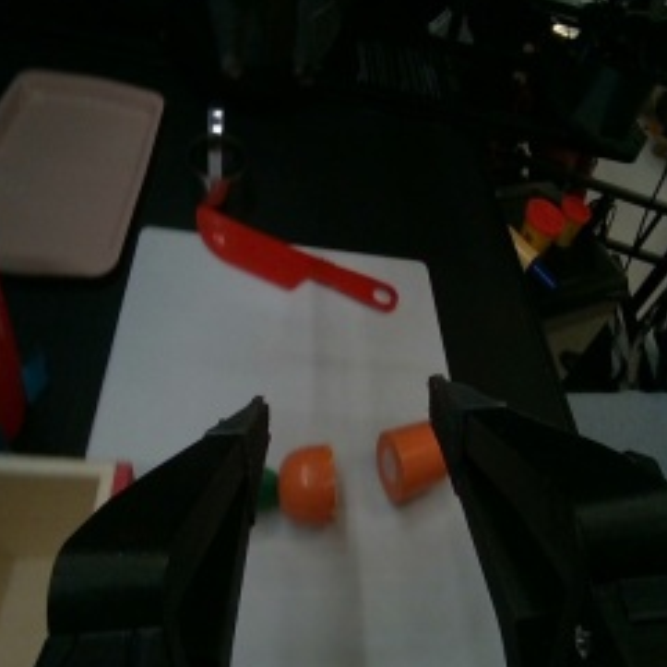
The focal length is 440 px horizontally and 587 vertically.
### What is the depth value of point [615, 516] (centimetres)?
7.1

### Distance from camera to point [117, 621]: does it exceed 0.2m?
Nope

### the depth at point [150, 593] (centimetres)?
6.9

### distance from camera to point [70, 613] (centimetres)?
6.9

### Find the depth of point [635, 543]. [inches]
2.8

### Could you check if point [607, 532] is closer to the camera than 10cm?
Yep

